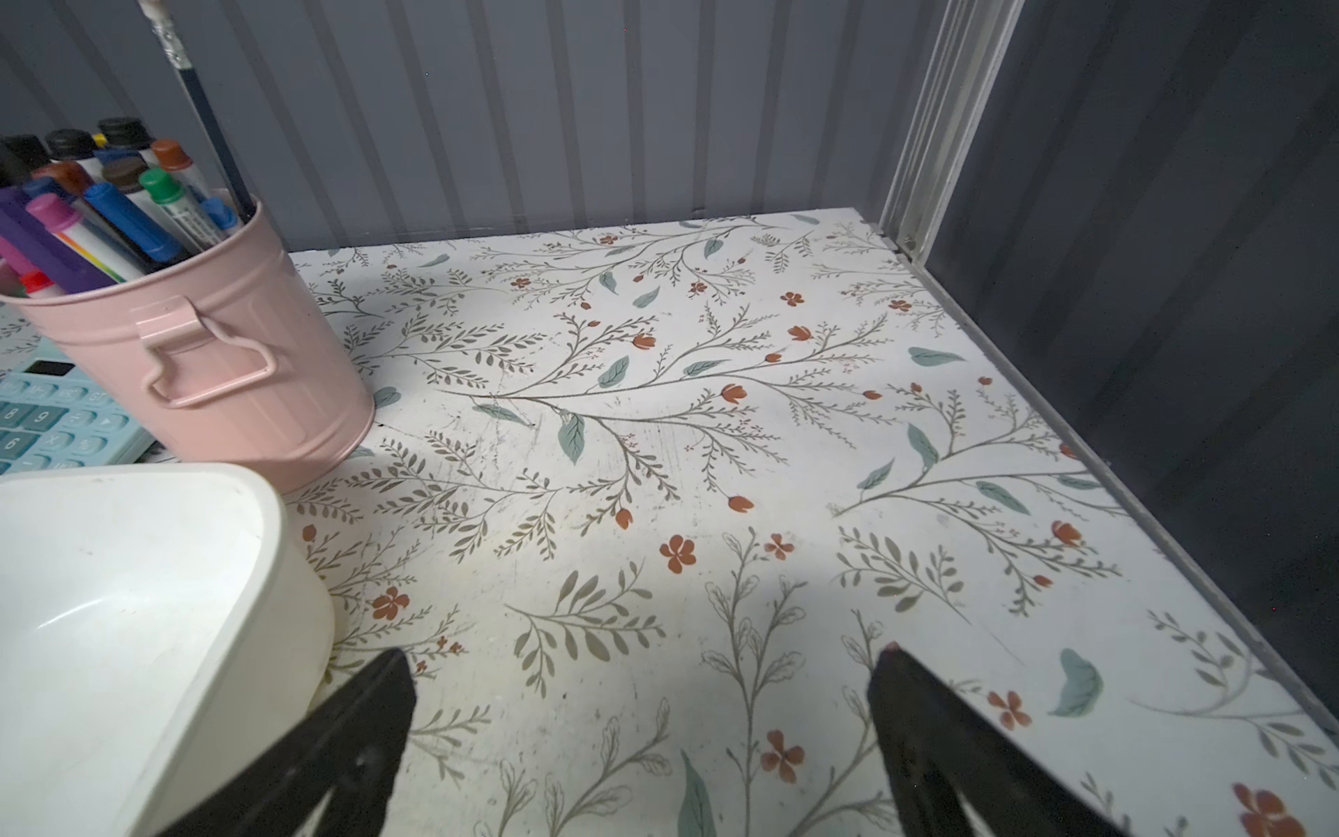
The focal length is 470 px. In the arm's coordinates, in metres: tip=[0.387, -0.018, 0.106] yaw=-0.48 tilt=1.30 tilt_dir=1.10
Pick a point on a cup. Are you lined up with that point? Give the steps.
Cup: at (216, 342)
Going straight down, the gripper lands at: (657, 793)
Gap right in the image ≈ -0.180 m
Gap up in the image ≈ 0.121 m
Image right, in the arm's axes = (cos(yaw), sin(yaw)) = (cos(-0.48), sin(-0.48)) = (0.887, -0.462)
Image up, in the arm's axes = (-sin(yaw), cos(yaw)) = (0.462, 0.887)
Move = gap right * image right + gap up * image up = -0.180 * (0.887, -0.462) + 0.121 * (0.462, 0.887) = (-0.104, 0.190) m
Goal = tip + move = (0.387, -0.018) + (-0.104, 0.190) = (0.283, 0.172) m
Distance to move = sqrt((-0.104)^2 + 0.190^2) = 0.217 m
Lined up (within 0.02 m)? 0.217 >= 0.02, so no
